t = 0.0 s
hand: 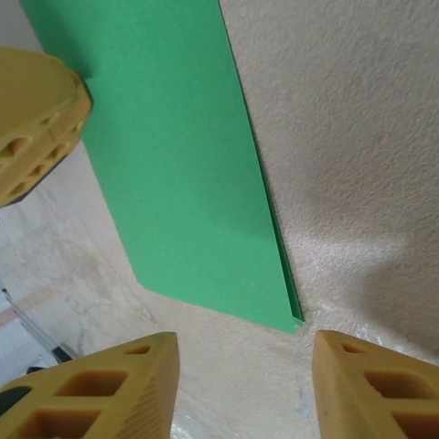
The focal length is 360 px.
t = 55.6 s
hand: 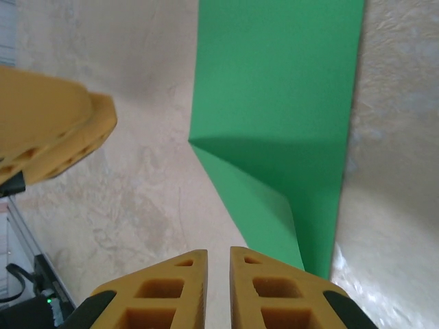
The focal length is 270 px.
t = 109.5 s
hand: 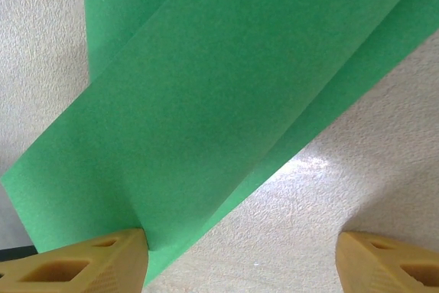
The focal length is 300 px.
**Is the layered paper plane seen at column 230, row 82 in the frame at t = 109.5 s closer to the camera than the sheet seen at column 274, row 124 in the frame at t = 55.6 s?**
yes

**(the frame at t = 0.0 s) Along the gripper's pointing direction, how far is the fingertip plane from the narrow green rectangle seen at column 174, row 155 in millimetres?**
48 mm

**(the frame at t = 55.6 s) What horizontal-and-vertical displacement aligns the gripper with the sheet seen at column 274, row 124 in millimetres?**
28 mm to the right; 27 mm up

